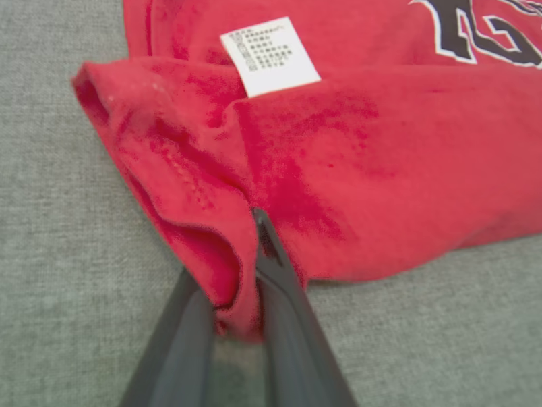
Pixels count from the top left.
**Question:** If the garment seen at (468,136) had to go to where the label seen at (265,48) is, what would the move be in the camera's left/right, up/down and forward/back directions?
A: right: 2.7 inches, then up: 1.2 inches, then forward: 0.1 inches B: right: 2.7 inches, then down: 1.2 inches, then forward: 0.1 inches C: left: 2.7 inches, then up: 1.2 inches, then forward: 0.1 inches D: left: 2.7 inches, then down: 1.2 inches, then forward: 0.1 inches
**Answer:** C

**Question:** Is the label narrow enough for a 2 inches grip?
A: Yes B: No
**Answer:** A

